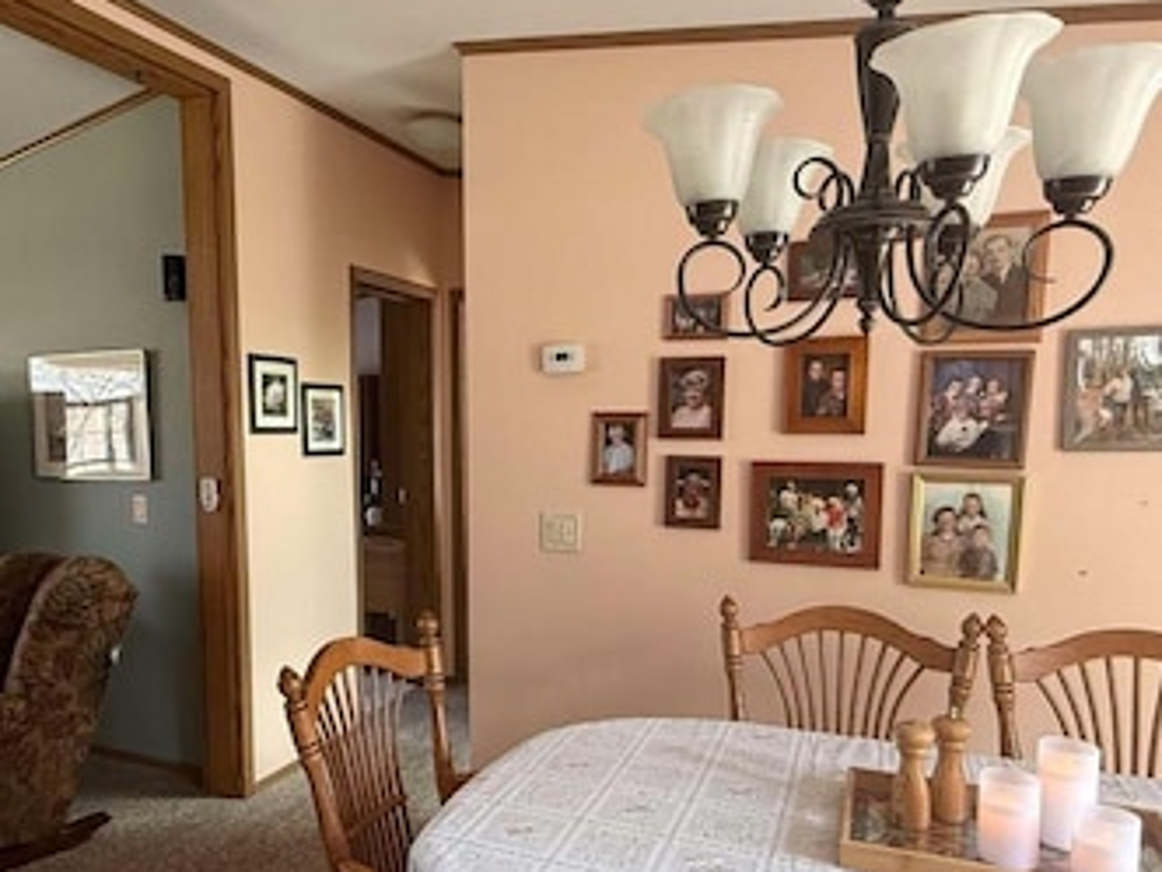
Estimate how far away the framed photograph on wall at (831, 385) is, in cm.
264.3
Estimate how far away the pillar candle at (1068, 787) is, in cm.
140.3
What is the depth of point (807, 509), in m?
2.69
